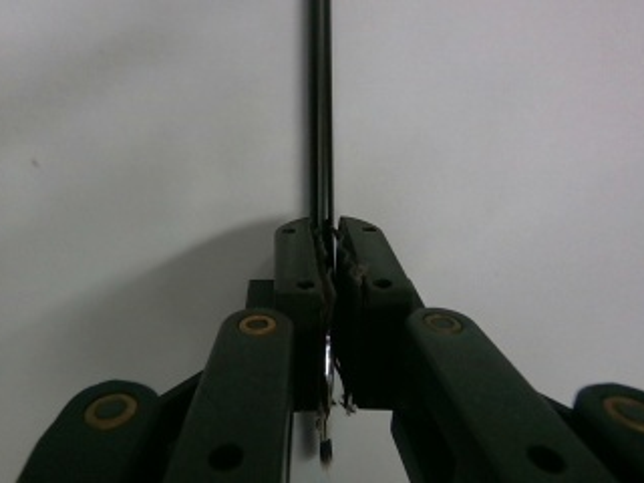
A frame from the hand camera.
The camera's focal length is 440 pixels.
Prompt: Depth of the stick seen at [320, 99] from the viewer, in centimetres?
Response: Estimated at 10.9 centimetres.

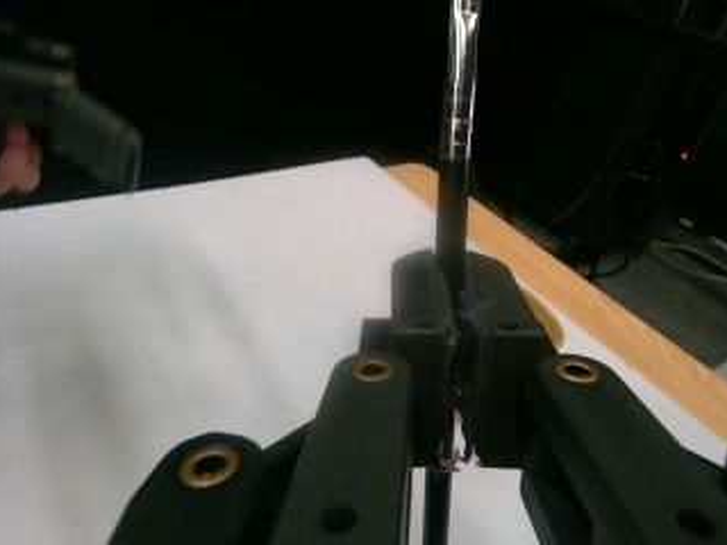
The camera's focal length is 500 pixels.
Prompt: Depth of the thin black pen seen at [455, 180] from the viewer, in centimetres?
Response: Estimated at 9.5 centimetres.

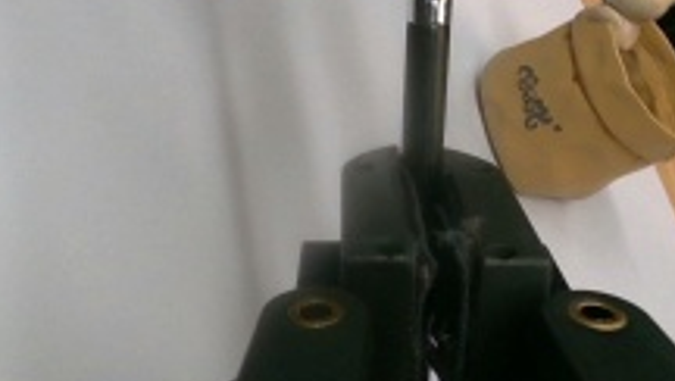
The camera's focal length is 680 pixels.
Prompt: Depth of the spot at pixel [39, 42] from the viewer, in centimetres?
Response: Estimated at 21.1 centimetres.

